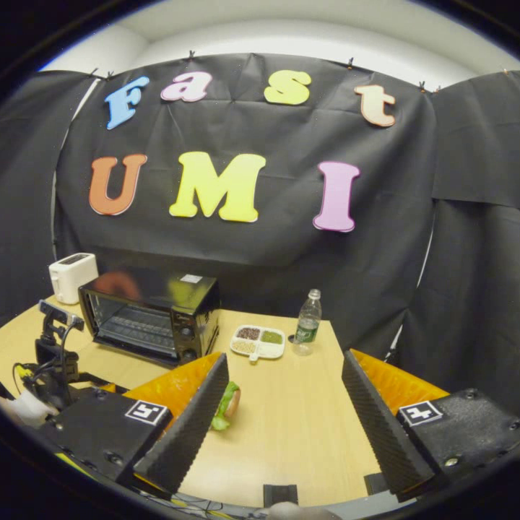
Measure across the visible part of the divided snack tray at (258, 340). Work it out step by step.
Real span ≈ 16.0 cm
Edge pixels: (230, 339), (284, 349)
Apparent span = √((284 − 230)² + (349 − 339)²) = 55 px
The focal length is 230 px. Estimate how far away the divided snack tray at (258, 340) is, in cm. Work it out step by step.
Distance = focal length × real span ÷ apparent span = 230 × 16.0 ÷ 55 = 66.9 cm
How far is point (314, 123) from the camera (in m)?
0.767
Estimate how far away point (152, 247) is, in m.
0.858
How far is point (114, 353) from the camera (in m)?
0.464
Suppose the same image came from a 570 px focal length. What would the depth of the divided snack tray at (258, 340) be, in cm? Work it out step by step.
Distance = focal length × real span ÷ apparent span = 570 × 16.0 ÷ 55 = 165.8 cm
